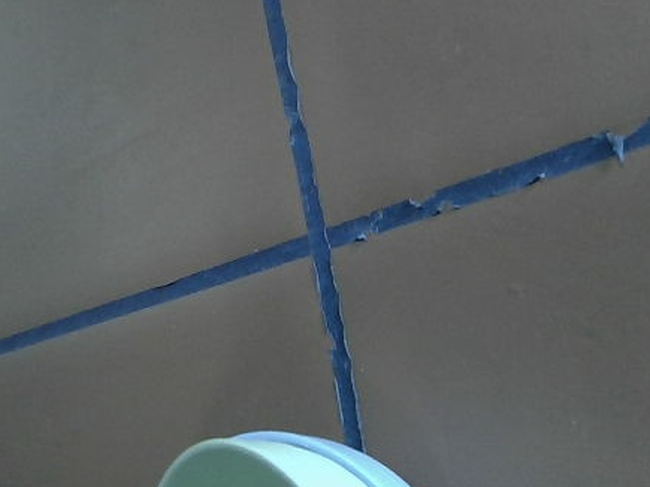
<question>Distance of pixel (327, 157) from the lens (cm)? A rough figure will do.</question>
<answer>Depth: 32 centimeters.</answer>
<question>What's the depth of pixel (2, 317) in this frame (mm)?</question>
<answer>That's 445 millimeters.</answer>
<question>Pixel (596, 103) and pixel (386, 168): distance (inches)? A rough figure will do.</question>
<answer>Roughly 3 inches in a straight line.</answer>
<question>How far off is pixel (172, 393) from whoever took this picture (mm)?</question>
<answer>About 355 millimeters from the camera.</answer>
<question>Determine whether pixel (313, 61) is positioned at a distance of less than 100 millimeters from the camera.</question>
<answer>no</answer>
